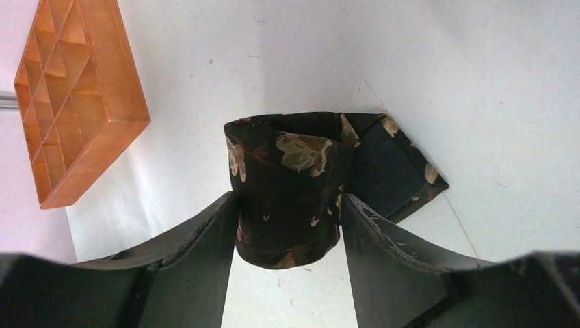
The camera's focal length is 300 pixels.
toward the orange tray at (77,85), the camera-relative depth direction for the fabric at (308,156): farther
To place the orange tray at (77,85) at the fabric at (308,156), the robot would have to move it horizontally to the right in the image.
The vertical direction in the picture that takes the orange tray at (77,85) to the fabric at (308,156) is down.
